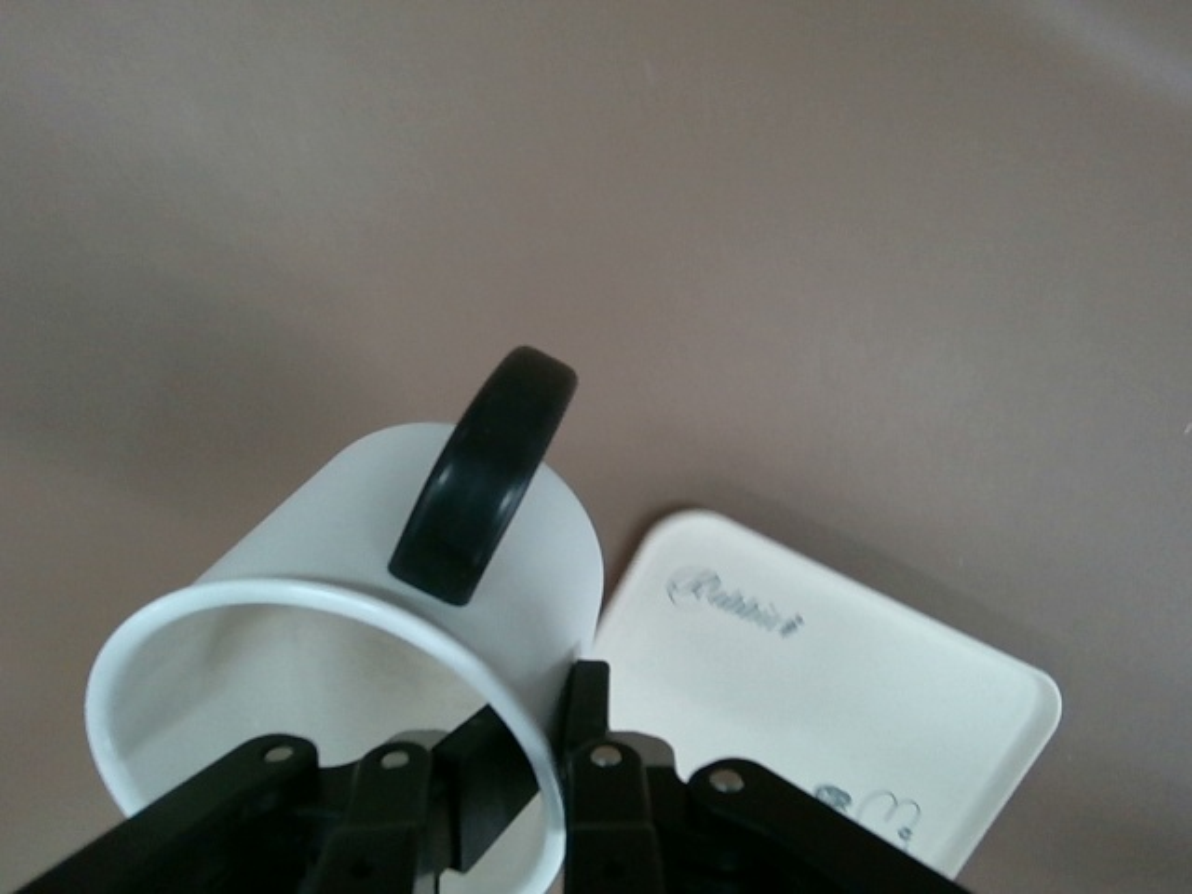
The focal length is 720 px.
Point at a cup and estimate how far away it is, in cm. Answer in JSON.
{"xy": [300, 637], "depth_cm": 18.3}
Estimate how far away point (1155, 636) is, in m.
0.473
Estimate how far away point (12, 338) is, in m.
0.372
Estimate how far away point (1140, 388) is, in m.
0.433
